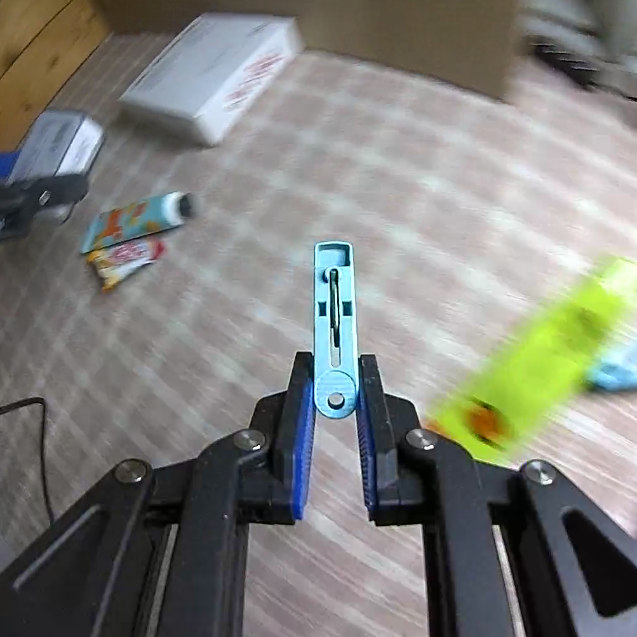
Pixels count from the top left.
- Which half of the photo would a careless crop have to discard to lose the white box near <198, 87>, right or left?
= left
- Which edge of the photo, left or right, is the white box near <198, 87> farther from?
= right
